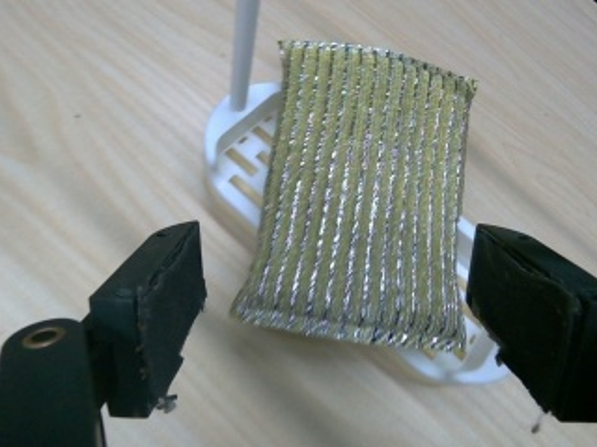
> Which has the larger depth value, the spot at pixel (219, 71) or the spot at pixel (480, 243)?
The spot at pixel (219, 71)
> Which has the larger depth value, the spot at pixel (424, 36) or the spot at pixel (331, 211)?
The spot at pixel (424, 36)
> Which has the larger depth value, the spot at pixel (323, 103) or the spot at pixel (504, 192)?
The spot at pixel (504, 192)
> Depth of the spot at pixel (299, 23) from the viewer?
9.5 in
> Taking depth into account, what's the distance between the spot at pixel (323, 103) and the spot at pixel (331, 211)?
2.0 in
